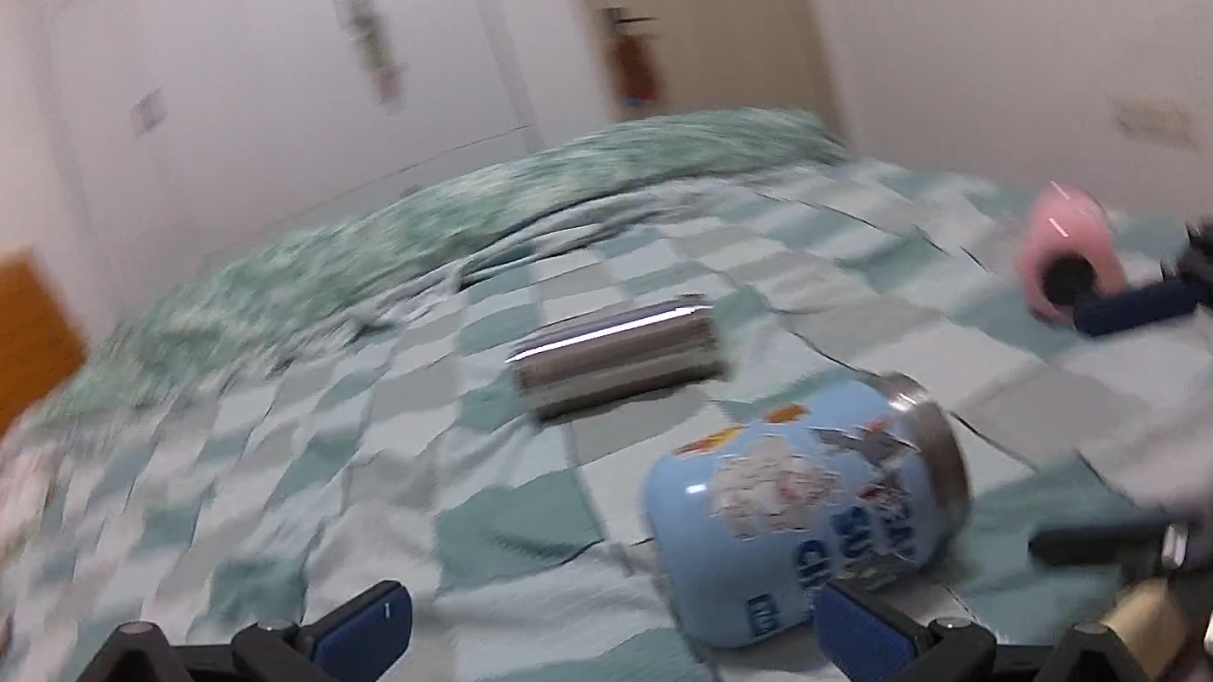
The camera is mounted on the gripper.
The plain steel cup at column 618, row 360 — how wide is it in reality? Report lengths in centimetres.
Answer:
6.8 cm
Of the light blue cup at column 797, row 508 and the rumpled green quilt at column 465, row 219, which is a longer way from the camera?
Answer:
the rumpled green quilt
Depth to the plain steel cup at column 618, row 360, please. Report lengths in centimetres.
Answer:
46.0 cm
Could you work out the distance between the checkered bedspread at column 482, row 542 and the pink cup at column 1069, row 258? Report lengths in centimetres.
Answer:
42.9 cm
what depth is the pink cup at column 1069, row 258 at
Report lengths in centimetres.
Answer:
34.6 cm
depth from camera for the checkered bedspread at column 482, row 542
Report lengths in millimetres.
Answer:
354 mm
